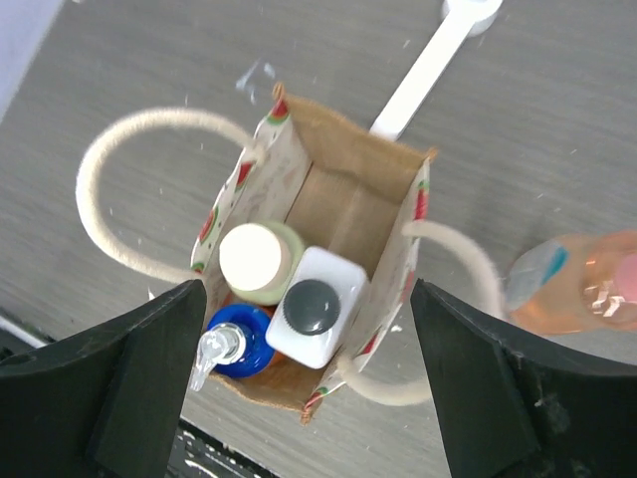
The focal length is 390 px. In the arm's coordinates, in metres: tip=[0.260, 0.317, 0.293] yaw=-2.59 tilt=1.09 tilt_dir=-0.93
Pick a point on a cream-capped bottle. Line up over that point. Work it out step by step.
Cream-capped bottle: pixel (254, 261)
Where the gripper would land: (336, 303)
Gap right in the picture ≈ -0.060 m
Gap up in the picture ≈ 0.031 m
Picture right, in the arm's axes = (cos(yaw), sin(yaw)) = (cos(-2.59), sin(-2.59)) = (-0.852, -0.524)
Picture up, in the arm's axes = (-sin(yaw), cos(yaw)) = (0.524, -0.852)
Move = gap right × picture right + gap up × picture up = -0.060 × (-0.852, -0.524) + 0.031 × (0.524, -0.852) = (0.067, 0.005) m
New position = tip + move = (0.260, 0.317) + (0.067, 0.005) = (0.327, 0.322) m
Length of the move = √(0.067² + 0.005²) = 0.067 m
Lined up before the move (within 0.02 m)? 0.067 ≥ 0.02, so no
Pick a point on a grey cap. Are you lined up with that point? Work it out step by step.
Grey cap: pixel (315, 314)
Where the gripper would land: (336, 303)
Gap right in the picture ≈ -0.013 m
Gap up in the picture ≈ -0.007 m
Picture right, in the arm's axes = (cos(yaw), sin(yaw)) = (cos(-2.59), sin(-2.59)) = (-0.852, -0.524)
Picture up, in the arm's axes = (-sin(yaw), cos(yaw)) = (0.524, -0.852)
Move = gap right × picture right + gap up × picture up = -0.013 × (-0.852, -0.524) + (-0.007) × (0.524, -0.852) = (0.007, 0.013) m
New position = tip + move = (0.260, 0.317) + (0.007, 0.013) = (0.267, 0.330) m
Length of the move = √(0.007² + 0.013²) = 0.015 m
Lined up (within 0.02 m)? 0.015 < 0.02, so yes
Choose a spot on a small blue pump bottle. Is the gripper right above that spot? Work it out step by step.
Small blue pump bottle: pixel (237, 339)
Where the gripper would land: (336, 303)
Gap right in the picture ≈ -0.069 m
Gap up in the picture ≈ -0.023 m
Picture right, in the arm's axes = (cos(yaw), sin(yaw)) = (cos(-2.59), sin(-2.59)) = (-0.852, -0.524)
Picture up, in the arm's axes = (-sin(yaw), cos(yaw)) = (0.524, -0.852)
Move = gap right × picture right + gap up × picture up = -0.069 × (-0.852, -0.524) + (-0.023) × (0.524, -0.852) = (0.047, 0.056) m
New position = tip + move = (0.260, 0.317) + (0.047, 0.056) = (0.307, 0.373) m
Length of the move = √(0.047² + 0.056²) = 0.073 m
Lined up (within 0.02 m)? 0.073 ≥ 0.02, so no
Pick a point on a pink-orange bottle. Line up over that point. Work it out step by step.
Pink-orange bottle: pixel (577, 284)
Where the gripper would land: (336, 303)
Gap right in the picture ≈ 0.150 m
Gap up in the picture ≈ 0.011 m
Picture right, in the arm's axes = (cos(yaw), sin(yaw)) = (cos(-2.59), sin(-2.59)) = (-0.852, -0.524)
Picture up, in the arm's axes = (-sin(yaw), cos(yaw)) = (0.524, -0.852)
Move = gap right × picture right + gap up × picture up = 0.150 × (-0.852, -0.524) + 0.011 × (0.524, -0.852) = (-0.122, -0.088) m
New position = tip + move = (0.260, 0.317) + (-0.122, -0.088) = (0.138, 0.229) m
Length of the move = √((-0.122)² + (-0.088)²) = 0.150 m
Lined up before the move (within 0.02 m)? 0.150 ≥ 0.02, so no
